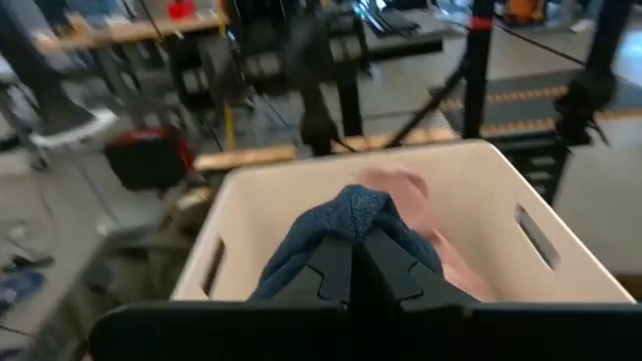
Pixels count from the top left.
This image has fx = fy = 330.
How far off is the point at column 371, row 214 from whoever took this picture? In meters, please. Approx. 0.10 meters.
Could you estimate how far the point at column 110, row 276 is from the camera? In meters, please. Approx. 0.54 meters.
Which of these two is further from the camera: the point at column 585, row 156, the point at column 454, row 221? The point at column 585, row 156.
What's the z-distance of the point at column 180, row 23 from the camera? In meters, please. Approx. 2.53 meters.
